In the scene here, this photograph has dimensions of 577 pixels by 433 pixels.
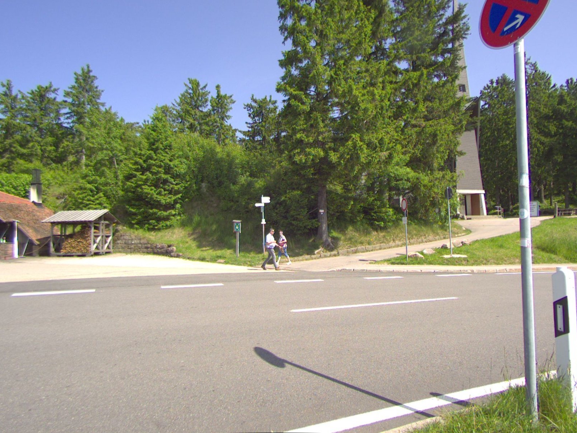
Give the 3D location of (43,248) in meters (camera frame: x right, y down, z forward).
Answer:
(-16.47, 2.06, 23.33)

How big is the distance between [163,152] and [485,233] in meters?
22.9

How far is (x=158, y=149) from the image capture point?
25832 millimetres

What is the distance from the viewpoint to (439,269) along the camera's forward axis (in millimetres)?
13191

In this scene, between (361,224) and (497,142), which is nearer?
(361,224)

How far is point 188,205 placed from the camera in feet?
84.7

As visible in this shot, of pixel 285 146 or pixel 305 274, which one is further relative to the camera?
pixel 285 146

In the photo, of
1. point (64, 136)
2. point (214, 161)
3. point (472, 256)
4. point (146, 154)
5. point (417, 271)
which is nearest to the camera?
point (417, 271)

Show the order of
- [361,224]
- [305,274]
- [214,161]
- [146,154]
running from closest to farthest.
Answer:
[305,274] → [361,224] → [146,154] → [214,161]

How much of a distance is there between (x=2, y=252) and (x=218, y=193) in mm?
14260

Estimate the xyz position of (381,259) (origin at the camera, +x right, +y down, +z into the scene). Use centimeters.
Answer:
(433, 194, 1674)

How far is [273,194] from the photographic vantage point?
25190 mm

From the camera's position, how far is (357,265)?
14.3m

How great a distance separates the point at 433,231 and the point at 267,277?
60.5 feet

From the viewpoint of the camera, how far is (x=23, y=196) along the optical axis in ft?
99.0

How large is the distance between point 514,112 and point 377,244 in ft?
64.6

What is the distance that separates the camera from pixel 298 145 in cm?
1849

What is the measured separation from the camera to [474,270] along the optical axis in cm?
1325

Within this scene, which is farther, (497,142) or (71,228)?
(497,142)

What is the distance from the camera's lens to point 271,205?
24697 millimetres

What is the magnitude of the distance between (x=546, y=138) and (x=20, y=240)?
6124 centimetres

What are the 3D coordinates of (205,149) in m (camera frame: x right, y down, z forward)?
(-6.56, -5.11, 27.89)

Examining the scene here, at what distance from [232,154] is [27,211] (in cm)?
1515
